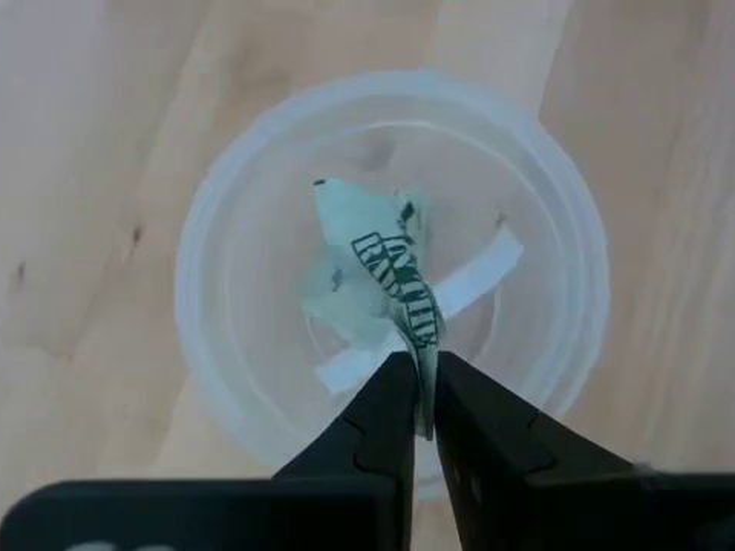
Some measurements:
[request] How far is the Truvia packet seen at (x=377, y=276) from the spot at pixel (x=677, y=155)? Answer in inches. Answer in JSON.
[reply] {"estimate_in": 4.9}
[request] How much distance separates the camera from the Truvia packet seen at (x=377, y=276)? Answer in inches. Answer in JSON.
[reply] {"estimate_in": 4.2}
[request] Relative to the camera, is the spot at pixel (x=227, y=231) farther off than the spot at pixel (x=538, y=381)? Answer in JSON.
[reply] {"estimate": true}
